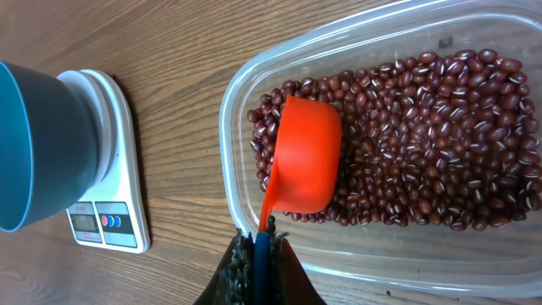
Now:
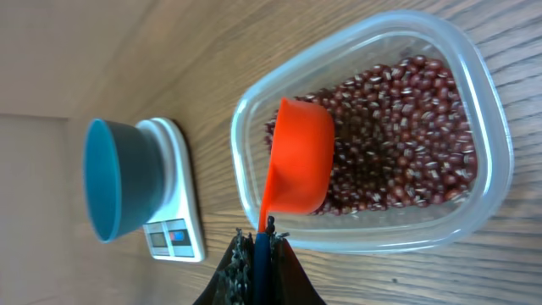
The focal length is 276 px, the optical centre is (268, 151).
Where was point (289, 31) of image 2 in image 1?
out of view
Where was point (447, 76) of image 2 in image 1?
[521, 82]
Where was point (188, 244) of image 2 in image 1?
[129, 232]
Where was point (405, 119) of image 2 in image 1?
[446, 125]
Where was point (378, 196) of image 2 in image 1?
[396, 209]
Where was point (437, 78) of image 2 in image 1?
[507, 82]
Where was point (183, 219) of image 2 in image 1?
[124, 203]
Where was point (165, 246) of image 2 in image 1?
[95, 231]
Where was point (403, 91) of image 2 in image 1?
[456, 91]
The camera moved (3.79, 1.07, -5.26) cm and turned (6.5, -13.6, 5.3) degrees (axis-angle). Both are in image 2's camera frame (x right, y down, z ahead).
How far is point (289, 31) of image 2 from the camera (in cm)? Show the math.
In image 1: out of view, so can't triangulate
Estimated depth: about 26.7 cm
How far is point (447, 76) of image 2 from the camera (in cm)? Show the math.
In image 1: (521, 82)
Lens distortion: small
With the camera's turn undone = (521, 82) rotated by (-6.5, 13.6, -5.3) degrees = (657, 66)
Parallax in x = 657 - 447 = 210 px
Pixels from centre = 657 - 268 = 389 px
Depth = (focal length * move right - pixels from centre * move ahead) / parallax = (276 * 3.79 - 389 * (-5.26)) / 210 = (1046.04 - (-2046.14)) / 210 = 3092.18 / 210 = 14.7 cm
